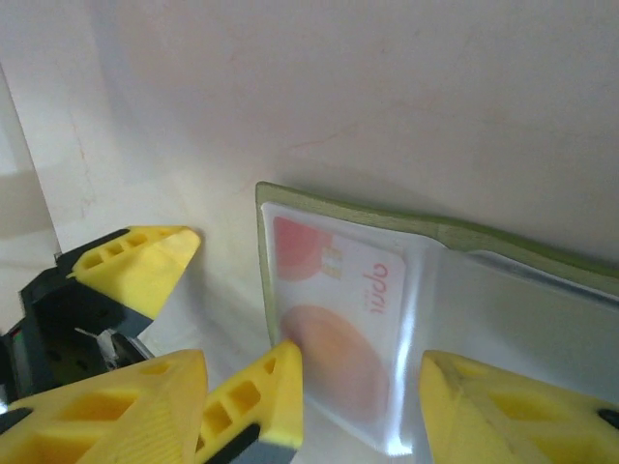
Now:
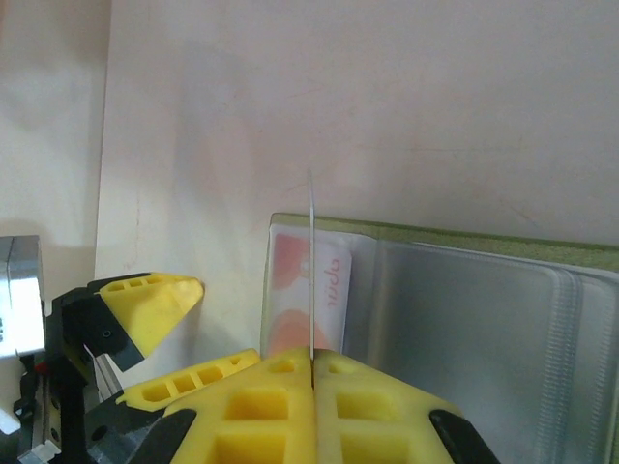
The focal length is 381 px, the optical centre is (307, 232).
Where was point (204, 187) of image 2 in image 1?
[161, 124]
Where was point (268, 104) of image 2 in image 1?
[235, 16]
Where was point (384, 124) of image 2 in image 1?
[442, 76]
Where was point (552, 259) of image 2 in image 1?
out of view
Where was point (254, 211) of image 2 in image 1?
[242, 168]
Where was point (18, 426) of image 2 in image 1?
out of view
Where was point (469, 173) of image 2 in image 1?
[592, 174]
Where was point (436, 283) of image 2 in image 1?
[522, 304]
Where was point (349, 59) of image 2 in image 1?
out of view
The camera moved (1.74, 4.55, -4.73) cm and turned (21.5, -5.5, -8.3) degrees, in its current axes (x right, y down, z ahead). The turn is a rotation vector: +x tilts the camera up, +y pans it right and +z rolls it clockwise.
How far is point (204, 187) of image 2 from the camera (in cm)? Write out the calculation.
Match in image 1: (161, 124)
Lens distortion: small
Without the rotation = (161, 124) rotated by (-21.5, 5.5, 8.3) degrees = (213, 255)
Disparity in y = 255 - 187 = 68 px
Pixels from centre = 255 - 232 = 23 px
Depth = (focal length * move down - pixels from centre * move ahead) / disparity = (381 * 4.55 - 23 * (-4.73)) / 68 = (1733.55 - (-108.79)) / 68 = 1842.34 / 68 = 27.1 cm
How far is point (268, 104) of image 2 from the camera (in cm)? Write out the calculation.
Match in image 1: (235, 16)
Lens distortion: small
Without the rotation = (235, 16) rotated by (-21.5, 5.5, 8.3) degrees = (297, 175)
Disparity in y = 175 - 104 = 71 px
Pixels from centre = 175 - 232 = -57 px
Depth = (focal length * move down - pixels from centre * move ahead) / disparity = (381 * 4.55 - (-57) * (-4.73)) / 71 = (1733.55 - 269.61) / 71 = 1463.94 / 71 = 20.6 cm
